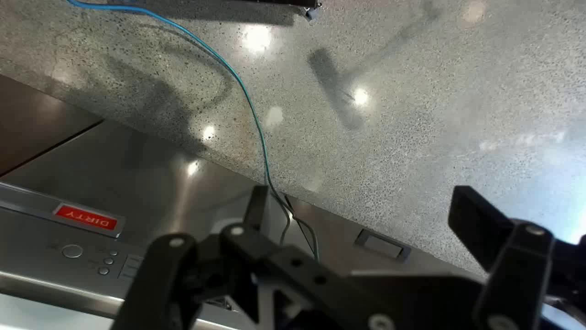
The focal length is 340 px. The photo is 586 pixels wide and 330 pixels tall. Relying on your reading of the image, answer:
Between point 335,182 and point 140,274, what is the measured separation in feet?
4.03

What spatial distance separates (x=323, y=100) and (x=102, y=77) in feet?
2.35

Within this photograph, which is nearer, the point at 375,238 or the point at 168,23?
the point at 168,23

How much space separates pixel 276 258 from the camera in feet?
0.31

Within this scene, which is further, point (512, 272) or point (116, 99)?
point (116, 99)

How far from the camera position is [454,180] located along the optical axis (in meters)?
1.42

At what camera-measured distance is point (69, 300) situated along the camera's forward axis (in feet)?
1.22

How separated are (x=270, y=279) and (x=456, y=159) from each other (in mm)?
1469

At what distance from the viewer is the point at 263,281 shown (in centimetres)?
9.2

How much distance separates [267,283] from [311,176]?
1.19 metres

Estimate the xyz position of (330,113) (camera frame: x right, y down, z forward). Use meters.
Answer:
(0.129, -0.189, 1.220)

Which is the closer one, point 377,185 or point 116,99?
point 116,99

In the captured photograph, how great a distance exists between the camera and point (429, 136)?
1334 millimetres

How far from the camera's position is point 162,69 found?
1067 millimetres

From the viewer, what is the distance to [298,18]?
1096 millimetres

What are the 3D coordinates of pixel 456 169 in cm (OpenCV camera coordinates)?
(67.4, 1.6, 140.6)

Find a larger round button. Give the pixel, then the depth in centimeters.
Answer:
[72,251], 41.1 centimeters

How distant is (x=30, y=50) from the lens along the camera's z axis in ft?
3.22
